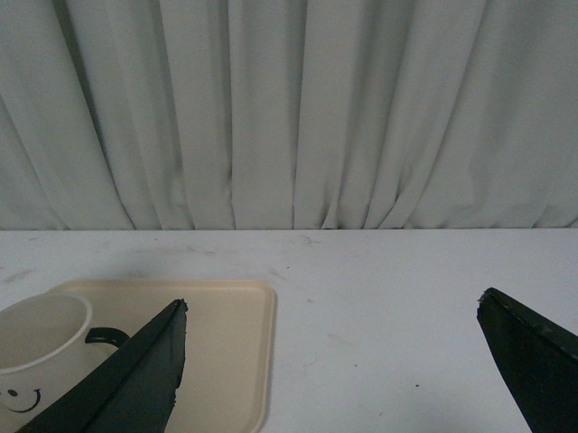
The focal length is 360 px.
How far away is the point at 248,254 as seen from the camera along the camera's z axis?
1.879ft

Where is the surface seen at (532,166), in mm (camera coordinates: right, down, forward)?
(370, -83, 543)

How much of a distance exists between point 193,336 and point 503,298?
0.392m

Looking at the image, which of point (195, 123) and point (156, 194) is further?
point (156, 194)

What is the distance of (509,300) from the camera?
89 mm

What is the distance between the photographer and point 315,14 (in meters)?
0.418

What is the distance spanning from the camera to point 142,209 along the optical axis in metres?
0.609

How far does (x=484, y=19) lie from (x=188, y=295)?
1.675ft

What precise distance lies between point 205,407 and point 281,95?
381 millimetres

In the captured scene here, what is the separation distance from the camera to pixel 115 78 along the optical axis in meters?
0.480

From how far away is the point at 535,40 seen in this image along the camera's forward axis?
0.445 meters

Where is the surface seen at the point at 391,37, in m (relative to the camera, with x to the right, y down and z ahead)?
(0.129, -0.233, 0.452)

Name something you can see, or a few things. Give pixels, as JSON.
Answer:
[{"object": "mug", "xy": [36, 346]}]

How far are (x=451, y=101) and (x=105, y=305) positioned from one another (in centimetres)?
53.3

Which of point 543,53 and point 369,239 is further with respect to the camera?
point 369,239

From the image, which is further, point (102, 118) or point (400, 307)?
point (102, 118)

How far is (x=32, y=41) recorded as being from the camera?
0.444m

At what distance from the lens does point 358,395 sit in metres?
0.361
